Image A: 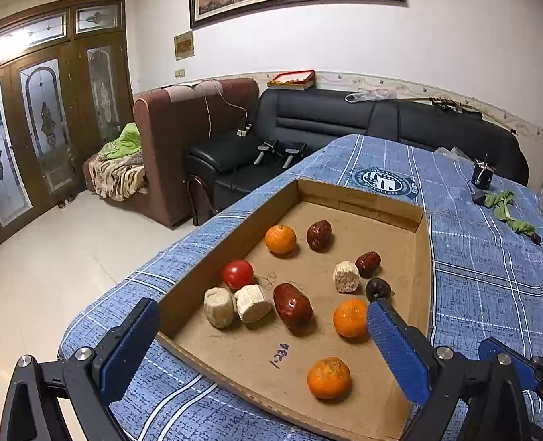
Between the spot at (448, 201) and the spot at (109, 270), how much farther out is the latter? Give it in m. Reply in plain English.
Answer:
By about 0.93m.
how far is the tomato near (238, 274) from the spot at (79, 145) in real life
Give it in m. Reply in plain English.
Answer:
Roughly 3.26m in a straight line.
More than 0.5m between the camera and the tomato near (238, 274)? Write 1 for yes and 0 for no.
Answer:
0
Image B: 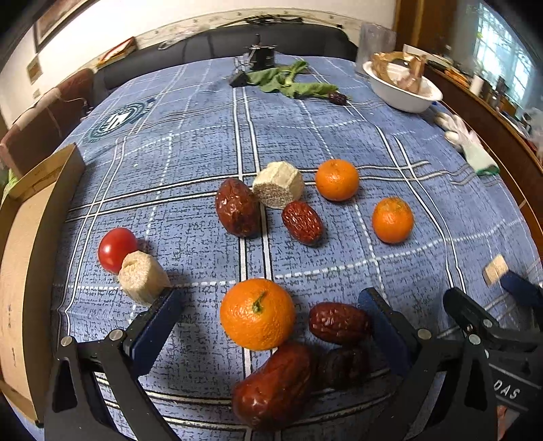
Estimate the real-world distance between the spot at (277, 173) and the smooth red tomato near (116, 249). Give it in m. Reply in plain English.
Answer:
0.11m or so.
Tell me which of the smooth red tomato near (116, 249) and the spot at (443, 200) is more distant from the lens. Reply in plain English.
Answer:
It would be the spot at (443, 200).
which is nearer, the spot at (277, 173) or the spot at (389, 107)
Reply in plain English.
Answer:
the spot at (277, 173)
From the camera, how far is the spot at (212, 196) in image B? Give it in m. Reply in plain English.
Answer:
Close to 0.16m.
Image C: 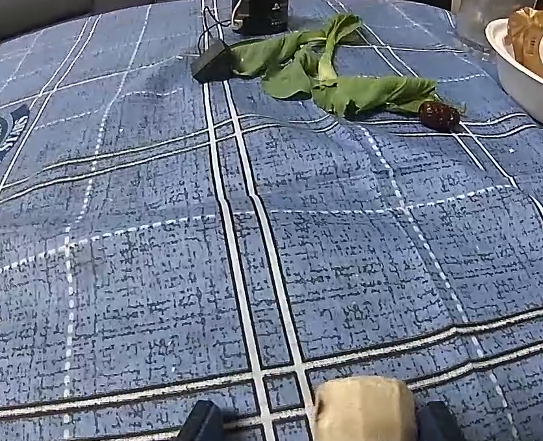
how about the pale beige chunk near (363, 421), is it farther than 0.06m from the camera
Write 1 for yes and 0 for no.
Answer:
1
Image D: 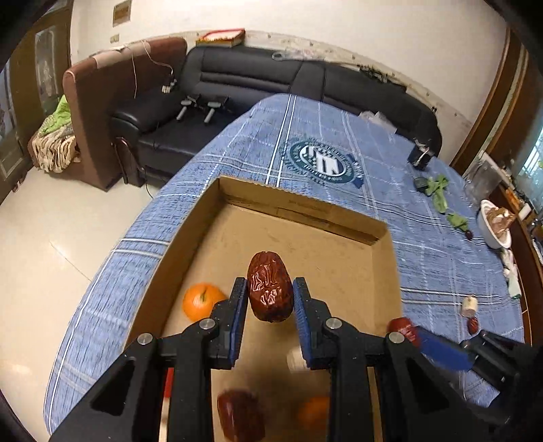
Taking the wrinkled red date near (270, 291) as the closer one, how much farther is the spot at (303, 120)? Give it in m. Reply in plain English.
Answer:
The spot at (303, 120) is 0.33m farther back.
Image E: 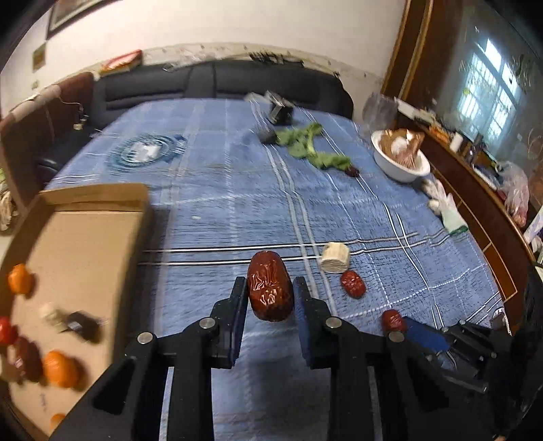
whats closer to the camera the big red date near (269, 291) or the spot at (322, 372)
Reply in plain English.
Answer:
The big red date near (269, 291), it seems.
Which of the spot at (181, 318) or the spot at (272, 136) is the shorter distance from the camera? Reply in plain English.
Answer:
Pretty sure it's the spot at (181, 318).
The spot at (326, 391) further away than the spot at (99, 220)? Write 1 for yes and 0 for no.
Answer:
0
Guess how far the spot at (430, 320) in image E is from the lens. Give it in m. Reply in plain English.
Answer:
Close to 0.18m.
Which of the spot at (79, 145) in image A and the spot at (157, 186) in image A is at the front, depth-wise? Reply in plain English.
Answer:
Going with the spot at (157, 186) in image A.
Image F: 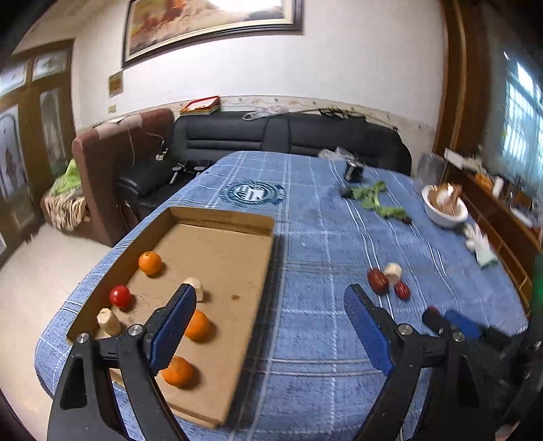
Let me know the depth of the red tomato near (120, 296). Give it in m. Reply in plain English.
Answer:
I'd say 0.20m.
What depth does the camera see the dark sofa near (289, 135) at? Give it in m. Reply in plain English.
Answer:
1.32m or so.
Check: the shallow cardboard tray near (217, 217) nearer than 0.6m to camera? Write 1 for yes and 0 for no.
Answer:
1
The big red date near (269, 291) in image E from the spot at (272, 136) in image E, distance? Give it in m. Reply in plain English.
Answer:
About 0.33m apart.
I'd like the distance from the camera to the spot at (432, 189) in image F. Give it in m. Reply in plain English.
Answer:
Approximately 0.40m.
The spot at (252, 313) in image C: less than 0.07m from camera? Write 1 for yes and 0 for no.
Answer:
0
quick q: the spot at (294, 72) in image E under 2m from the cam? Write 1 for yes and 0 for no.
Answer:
1
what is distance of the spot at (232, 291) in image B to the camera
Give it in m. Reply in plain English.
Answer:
Looks like 0.09m.
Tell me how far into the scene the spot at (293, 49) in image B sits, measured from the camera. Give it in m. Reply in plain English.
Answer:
About 0.86m.
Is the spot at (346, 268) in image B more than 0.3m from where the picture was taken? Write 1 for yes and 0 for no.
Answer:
0
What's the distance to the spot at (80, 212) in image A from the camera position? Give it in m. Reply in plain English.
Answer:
The depth is 1.98m.
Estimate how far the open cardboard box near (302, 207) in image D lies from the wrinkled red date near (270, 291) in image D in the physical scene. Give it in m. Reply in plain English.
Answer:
About 0.13m.
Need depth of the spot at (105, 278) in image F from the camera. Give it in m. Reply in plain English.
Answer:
The spot at (105, 278) in image F sits about 0.21m away.
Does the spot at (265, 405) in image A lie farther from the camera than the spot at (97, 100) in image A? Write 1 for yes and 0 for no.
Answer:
0
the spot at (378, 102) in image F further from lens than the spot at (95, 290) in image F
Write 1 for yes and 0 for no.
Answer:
1
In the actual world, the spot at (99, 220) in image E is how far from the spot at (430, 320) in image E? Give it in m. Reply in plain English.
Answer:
Roughly 0.42m in a straight line.
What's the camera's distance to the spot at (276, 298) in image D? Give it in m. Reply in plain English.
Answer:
The spot at (276, 298) in image D sits about 0.11m away.
